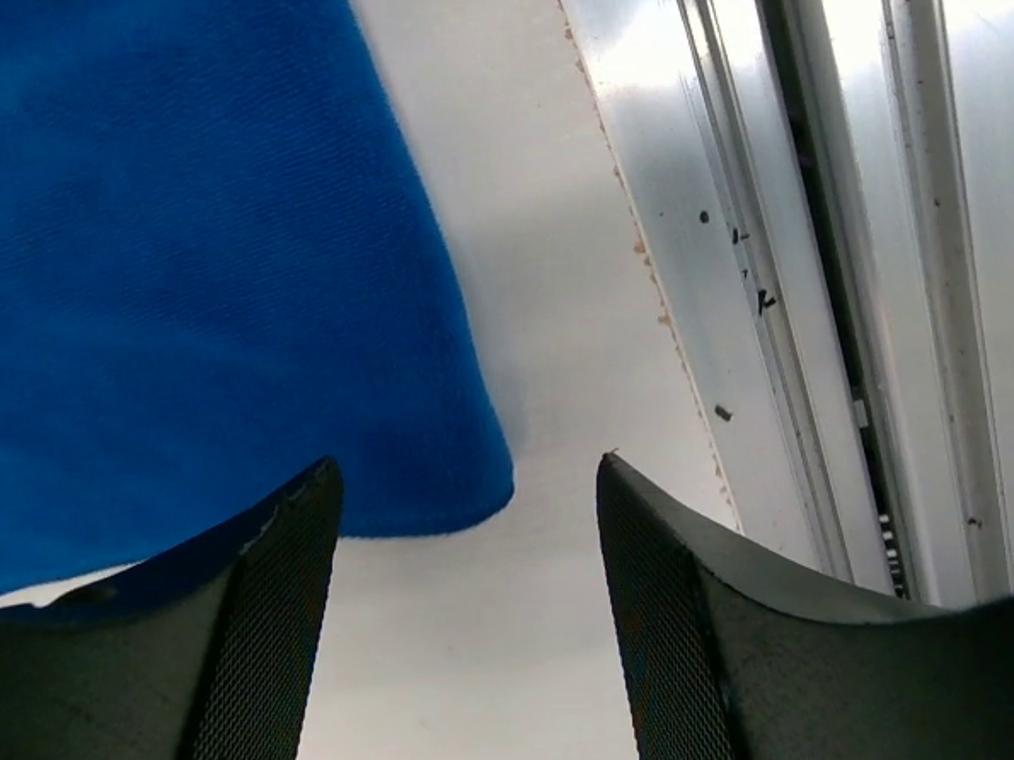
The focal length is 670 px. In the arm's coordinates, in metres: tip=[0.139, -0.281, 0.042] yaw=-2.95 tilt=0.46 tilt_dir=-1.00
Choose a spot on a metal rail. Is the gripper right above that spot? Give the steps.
Metal rail: pixel (810, 285)
Spot straight below the gripper: (486, 415)
Gap right in the image ≈ 0.076 m
Gap up in the image ≈ 0.034 m
Image right, in the arm's axes = (cos(yaw), sin(yaw)) = (cos(-2.95), sin(-2.95)) = (-0.982, -0.190)
Image up, in the arm's axes = (-sin(yaw), cos(yaw)) = (0.190, -0.982)
Move = gap right × image right + gap up × image up = 0.076 × (-0.982, -0.190) + 0.034 × (0.190, -0.982) = (-0.068, -0.048) m
Target = tip + move = (0.139, -0.281) + (-0.068, -0.048) = (0.071, -0.329) m
Length of the move = √((-0.068)² + (-0.048)²) = 0.083 m
Lined up (within 0.02 m)? 0.083 ≥ 0.02, so no
